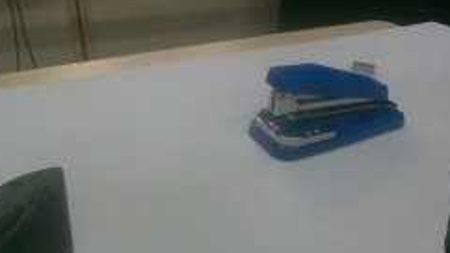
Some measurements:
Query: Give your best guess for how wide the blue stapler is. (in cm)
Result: 6.3 cm
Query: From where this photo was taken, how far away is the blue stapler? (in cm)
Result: 32.3 cm
